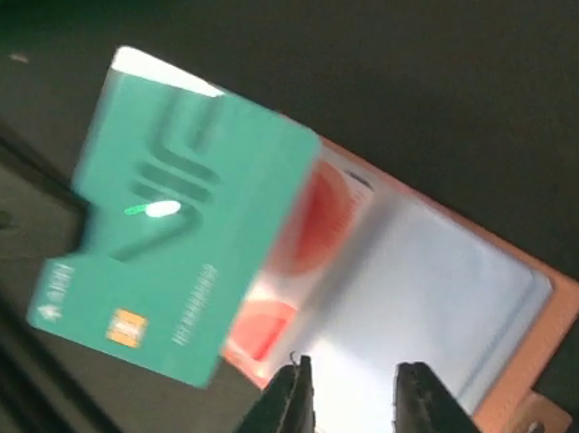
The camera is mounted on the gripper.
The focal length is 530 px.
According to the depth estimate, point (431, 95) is 23.0 cm from the camera.
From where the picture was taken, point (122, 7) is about 33.6 cm away.
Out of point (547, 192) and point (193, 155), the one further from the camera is point (547, 192).
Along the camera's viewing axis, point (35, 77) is 35.0 cm out.
